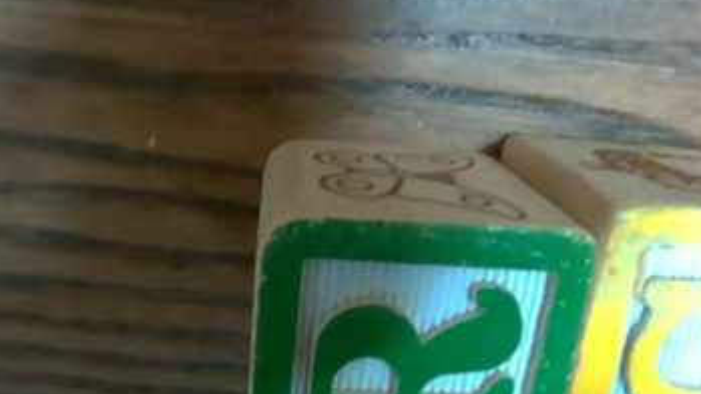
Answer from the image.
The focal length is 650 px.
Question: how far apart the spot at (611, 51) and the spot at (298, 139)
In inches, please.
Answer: 1.6 in.

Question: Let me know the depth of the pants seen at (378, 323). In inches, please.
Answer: I can't spot any pants.

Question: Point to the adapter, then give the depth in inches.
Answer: I can't see the adapter here.

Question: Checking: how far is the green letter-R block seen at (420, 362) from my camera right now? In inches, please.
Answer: 2.3 in.

